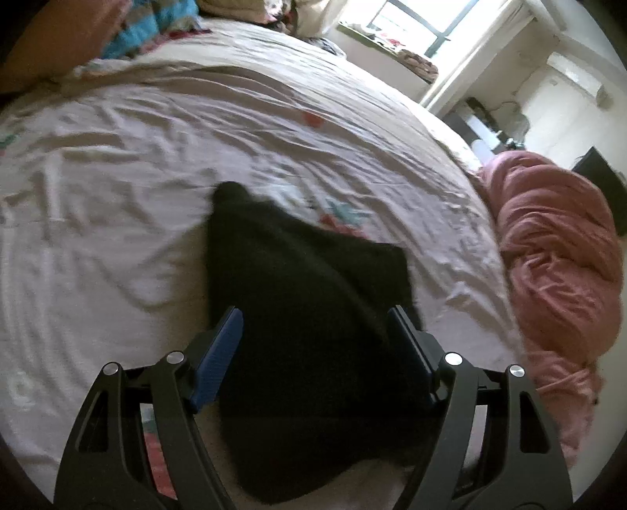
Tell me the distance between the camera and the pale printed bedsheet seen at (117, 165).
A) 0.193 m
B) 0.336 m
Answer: A)
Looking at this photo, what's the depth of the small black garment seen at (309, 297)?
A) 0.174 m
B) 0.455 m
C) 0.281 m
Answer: A)
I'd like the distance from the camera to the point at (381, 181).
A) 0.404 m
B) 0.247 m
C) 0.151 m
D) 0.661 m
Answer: A)
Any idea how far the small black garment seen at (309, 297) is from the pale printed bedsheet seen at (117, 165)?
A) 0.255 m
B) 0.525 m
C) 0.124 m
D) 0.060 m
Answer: A)
